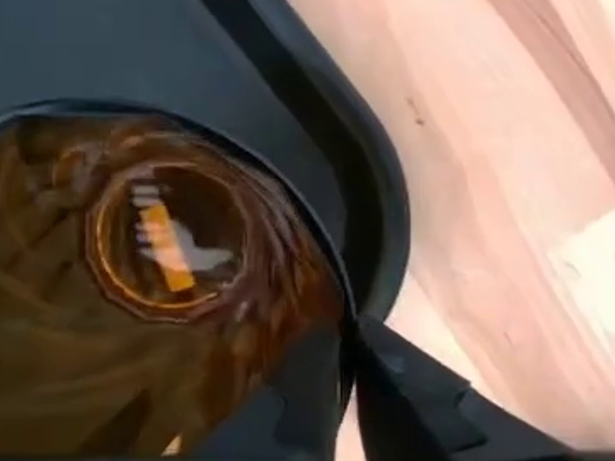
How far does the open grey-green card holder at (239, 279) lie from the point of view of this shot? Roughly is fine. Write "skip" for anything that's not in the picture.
skip

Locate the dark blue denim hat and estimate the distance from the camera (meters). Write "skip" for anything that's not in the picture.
skip

How far does the camera sit from the desk at (609, 155)? Roughly is fine. Write "skip" for anything that's not in the picture.
0.20 m

